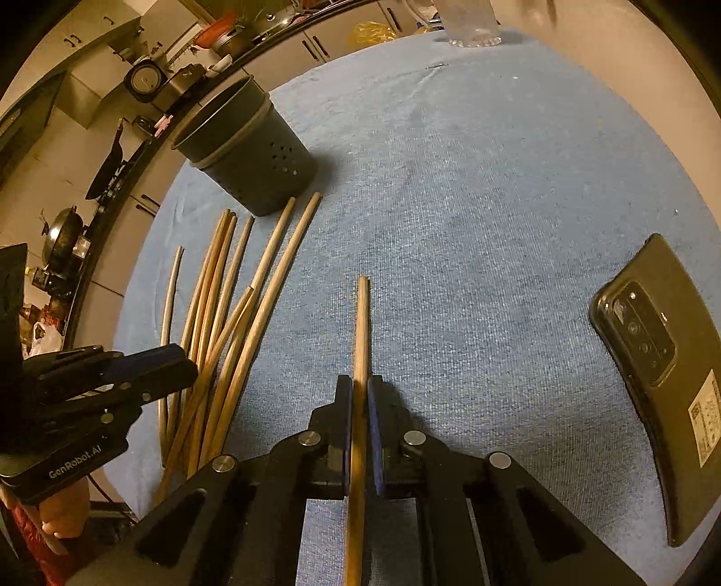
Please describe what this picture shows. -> A black gripper holds a wooden stick over a blue-covered table, with more sticks and a dark holder on the left, a phone on the right and kitchen cabinets in the background.
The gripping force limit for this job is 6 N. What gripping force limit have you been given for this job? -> The gripping force limit is 6 N.
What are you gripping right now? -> A thin wooden stick
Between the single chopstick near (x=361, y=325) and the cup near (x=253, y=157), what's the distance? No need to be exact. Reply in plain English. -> My estimate is 5 in.
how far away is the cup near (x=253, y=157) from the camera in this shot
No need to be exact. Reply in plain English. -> Roughly 6 in.
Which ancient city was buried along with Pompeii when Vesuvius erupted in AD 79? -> Herculaneum was also buried by the eruption of Vesuvius in AD 79.
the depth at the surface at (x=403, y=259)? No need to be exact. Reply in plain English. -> Estimated at 6 in.
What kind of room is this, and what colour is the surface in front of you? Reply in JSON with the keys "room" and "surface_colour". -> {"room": "kitchen", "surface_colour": "blue"}
